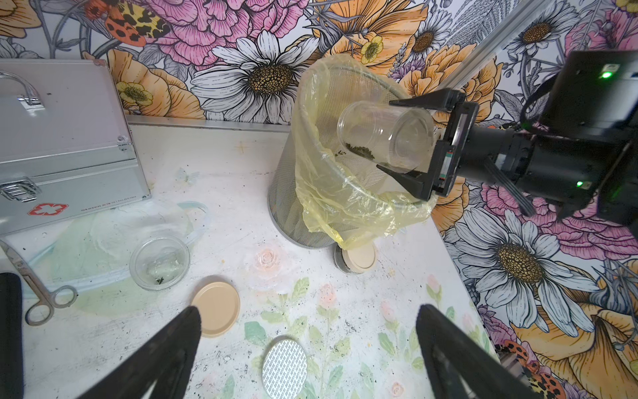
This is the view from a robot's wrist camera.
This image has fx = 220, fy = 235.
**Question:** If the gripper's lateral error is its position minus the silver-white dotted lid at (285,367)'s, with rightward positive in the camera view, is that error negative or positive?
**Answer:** positive

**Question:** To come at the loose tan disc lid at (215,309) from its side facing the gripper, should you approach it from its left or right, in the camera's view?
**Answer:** right

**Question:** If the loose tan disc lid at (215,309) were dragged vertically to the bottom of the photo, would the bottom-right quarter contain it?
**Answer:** no

